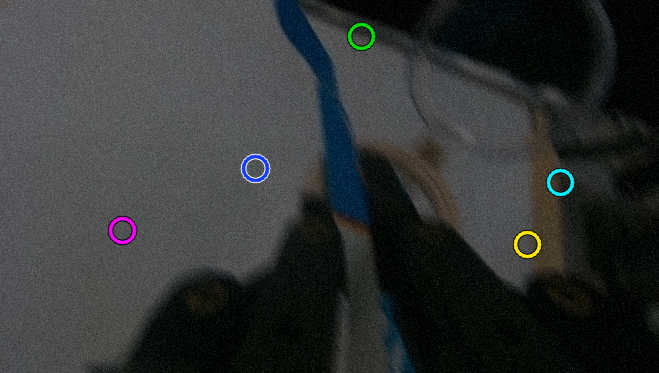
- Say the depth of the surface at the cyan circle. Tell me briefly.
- 122.9 centimeters from the camera.
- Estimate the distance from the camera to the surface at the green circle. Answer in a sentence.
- The camera is 37.8 centimeters from the surface at the green circle.
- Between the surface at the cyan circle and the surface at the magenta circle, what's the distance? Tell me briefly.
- Close to 140.9 centimeters.
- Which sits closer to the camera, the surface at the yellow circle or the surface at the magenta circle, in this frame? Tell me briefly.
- I'd say the surface at the magenta circle.
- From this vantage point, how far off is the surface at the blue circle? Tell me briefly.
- Approximately 26.5 centimeters.
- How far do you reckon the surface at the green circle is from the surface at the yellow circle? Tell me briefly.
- Roughly 27.2 centimeters.
